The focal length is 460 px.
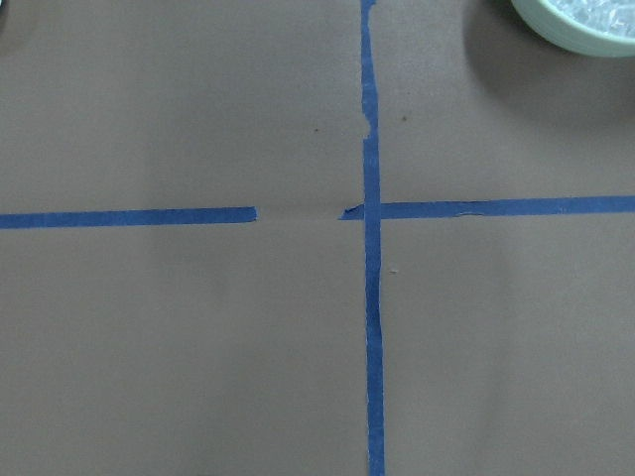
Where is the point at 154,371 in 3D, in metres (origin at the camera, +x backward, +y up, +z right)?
(-0.286, -0.084, -0.103)

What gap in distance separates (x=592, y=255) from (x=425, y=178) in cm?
10.9

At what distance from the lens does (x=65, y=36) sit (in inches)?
11.97

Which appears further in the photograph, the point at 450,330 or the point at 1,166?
the point at 1,166

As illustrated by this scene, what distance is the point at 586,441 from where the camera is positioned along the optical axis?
26.7 centimetres

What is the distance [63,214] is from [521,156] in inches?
11.46

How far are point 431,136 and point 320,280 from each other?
112 millimetres

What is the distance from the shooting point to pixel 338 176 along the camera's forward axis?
0.29 metres

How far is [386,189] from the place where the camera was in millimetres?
284

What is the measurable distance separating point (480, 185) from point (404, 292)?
0.08 meters

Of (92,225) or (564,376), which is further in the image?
(92,225)

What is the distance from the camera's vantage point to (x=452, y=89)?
0.935 feet

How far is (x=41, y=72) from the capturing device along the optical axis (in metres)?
0.30

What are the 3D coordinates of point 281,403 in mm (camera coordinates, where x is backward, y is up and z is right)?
(-280, -102, -23)

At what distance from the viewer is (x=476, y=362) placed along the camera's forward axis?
0.27m

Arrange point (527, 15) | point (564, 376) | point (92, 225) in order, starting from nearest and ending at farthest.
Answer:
point (527, 15) → point (564, 376) → point (92, 225)

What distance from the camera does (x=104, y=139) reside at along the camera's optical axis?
0.30 metres

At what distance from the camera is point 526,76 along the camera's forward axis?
0.927ft

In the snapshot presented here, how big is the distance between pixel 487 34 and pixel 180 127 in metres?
0.20

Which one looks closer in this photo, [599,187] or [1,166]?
[599,187]

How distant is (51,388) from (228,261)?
139mm

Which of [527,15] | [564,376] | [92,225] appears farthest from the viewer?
[92,225]

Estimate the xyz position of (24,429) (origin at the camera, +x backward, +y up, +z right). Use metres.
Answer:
(-0.289, -0.123, -0.187)
